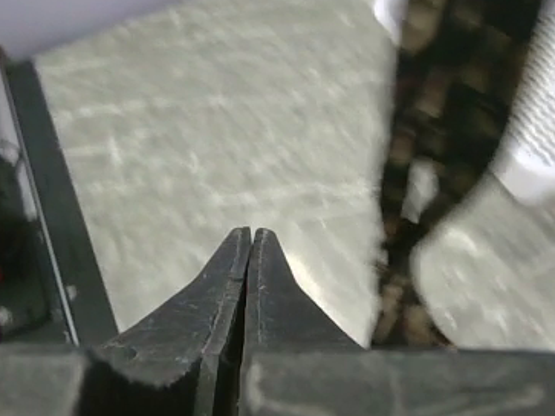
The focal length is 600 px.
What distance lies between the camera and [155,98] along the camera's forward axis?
0.67 metres

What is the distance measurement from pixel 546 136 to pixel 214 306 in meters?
0.56

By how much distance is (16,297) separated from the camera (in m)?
0.54

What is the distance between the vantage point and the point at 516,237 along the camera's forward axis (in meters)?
0.53

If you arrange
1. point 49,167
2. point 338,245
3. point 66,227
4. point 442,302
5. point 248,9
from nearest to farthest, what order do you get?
point 442,302 → point 338,245 → point 66,227 → point 49,167 → point 248,9

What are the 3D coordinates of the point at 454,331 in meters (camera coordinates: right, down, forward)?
(0.144, 0.099, 0.495)

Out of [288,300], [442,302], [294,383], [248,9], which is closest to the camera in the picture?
[294,383]

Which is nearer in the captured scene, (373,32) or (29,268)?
(29,268)

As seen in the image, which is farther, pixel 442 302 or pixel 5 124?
pixel 5 124

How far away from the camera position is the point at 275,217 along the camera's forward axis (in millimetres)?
569

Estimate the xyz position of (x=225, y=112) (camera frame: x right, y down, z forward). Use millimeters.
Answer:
(-57, -104, 648)

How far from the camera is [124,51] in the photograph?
719 millimetres

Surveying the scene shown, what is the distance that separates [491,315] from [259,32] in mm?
417

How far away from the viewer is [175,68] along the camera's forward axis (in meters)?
0.69

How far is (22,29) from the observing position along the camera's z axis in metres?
0.73

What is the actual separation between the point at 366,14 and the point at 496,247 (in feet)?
1.09

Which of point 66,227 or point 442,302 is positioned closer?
point 442,302

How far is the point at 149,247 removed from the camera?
0.57 m

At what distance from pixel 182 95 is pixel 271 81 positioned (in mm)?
101

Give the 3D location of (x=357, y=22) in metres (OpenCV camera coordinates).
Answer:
(0.095, -0.222, 0.704)

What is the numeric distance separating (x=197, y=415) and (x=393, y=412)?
0.086ft

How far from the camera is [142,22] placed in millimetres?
745

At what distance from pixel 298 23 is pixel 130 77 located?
21.0 centimetres
